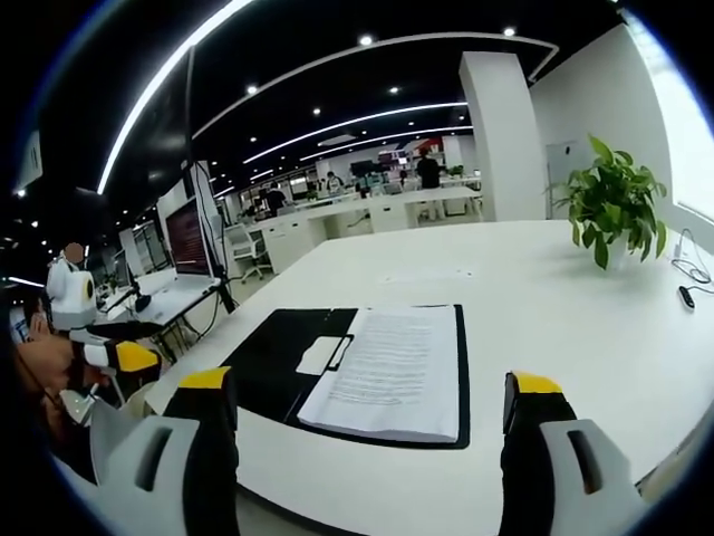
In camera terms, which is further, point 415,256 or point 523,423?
point 415,256

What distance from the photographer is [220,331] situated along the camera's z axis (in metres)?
0.572

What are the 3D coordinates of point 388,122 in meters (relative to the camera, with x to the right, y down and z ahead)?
(0.590, -3.970, 5.234)

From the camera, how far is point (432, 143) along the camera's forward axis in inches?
214.52

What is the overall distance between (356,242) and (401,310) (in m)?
0.693

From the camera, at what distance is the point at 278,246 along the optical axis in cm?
284.5

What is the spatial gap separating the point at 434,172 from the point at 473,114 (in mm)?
1836

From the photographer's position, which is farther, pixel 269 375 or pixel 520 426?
pixel 269 375

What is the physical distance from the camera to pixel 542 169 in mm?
2031

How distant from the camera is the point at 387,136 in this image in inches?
216.60

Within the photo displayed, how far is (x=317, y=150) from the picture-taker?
5.534m

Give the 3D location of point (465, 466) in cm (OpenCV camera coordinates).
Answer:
(10.9, 21.0, 17.7)

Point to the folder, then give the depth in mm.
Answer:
(278, 346), 466 mm

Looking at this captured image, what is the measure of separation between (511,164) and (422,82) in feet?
8.580

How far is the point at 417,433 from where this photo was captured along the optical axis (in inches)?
8.90

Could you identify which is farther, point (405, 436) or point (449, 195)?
point (449, 195)

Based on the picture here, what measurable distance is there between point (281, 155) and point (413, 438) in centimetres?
649.1

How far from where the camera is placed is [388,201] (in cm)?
260.9
